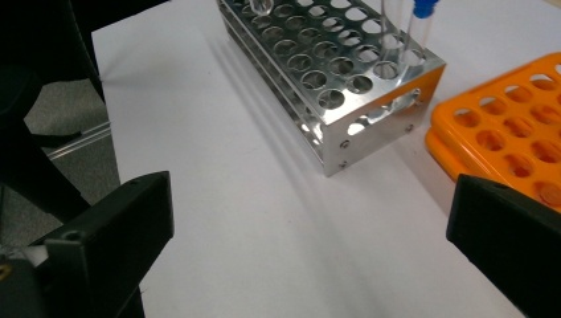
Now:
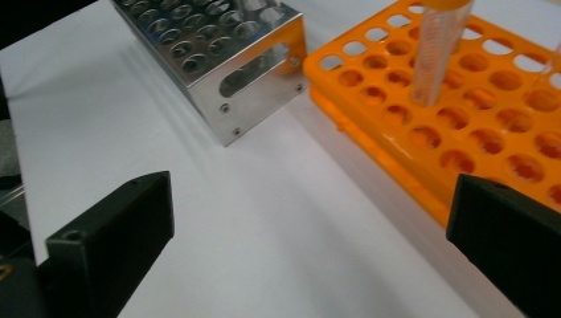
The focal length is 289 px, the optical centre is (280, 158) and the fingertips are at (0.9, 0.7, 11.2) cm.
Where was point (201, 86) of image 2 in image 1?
[336, 126]
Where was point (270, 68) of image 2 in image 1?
[396, 109]
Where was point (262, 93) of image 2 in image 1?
[378, 131]
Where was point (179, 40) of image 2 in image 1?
[310, 68]
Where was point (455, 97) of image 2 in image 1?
out of view
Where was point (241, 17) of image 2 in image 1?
[377, 55]
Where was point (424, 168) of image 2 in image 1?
out of view
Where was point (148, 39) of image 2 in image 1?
[275, 60]
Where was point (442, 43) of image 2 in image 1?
out of view
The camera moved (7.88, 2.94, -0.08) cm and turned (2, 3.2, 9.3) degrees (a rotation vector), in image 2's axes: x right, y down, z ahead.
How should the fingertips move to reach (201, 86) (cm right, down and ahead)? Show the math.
In image 1: (336, 126)
Lens distortion: small
Without the rotation = (336, 126) rotated by (-2, -3.2, -9.3) degrees = (314, 129)
Shift in x = 314 − 201 = 113 px
Pixels from centre = 314 − 280 = 34 px
Depth = (focal length × move right − pixels from centre × move ahead) / shift = (289 × 7.88 − 34 × (-0.08)) / 113 = (2277.32 − (-2.72)) / 113 = 2280.04 / 113 = 20.2 cm
Right of the camera = (x − centre x) × depth / focal length = (201 − 280) × 20.2 / 289 = -5.5 cm
Down from the camera = (y − centre y) × depth / focal length = (86 − 158) × 20.2 / 289 = -5.0 cm
From the fingertips = (right, down, depth) − fingertips = (-5.5, -5.0, 20.2) − (0.9, 0.7, 11.2) = (-6.4, -5.7, 9.0) cm
Between the fingers? no
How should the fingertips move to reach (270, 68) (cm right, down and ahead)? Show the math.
In image 1: (396, 109)
Lens distortion: small
Without the rotation = (396, 109) rotated by (-2, -3.2, -9.3) degrees = (369, 104)
Shift in x = 369 − 270 = 99 px
Pixels from centre = 369 − 280 = 89 px
Depth = (focal length × move right − pixels from centre × move ahead) / shift = (289 × 7.88 − 89 × (-0.08)) / 99 = (2277.32 − (-7.12)) / 99 = 2284.44 / 99 = 23.1 cm
Right of the camera = (x − centre x) × depth / focal length = (270 − 280) × 23.1 / 289 = -0.8 cm
Down from the camera = (y − centre y) × depth / focal length = (68 − 158) × 23.1 / 289 = -7.2 cm
From the fingertips = (right, down, depth) − fingertips = (-0.8, -7.2, 23.1) − (0.9, 0.7, 11.2) = (-1.7, -7.9, 11.9) cm
Between the fingers? no
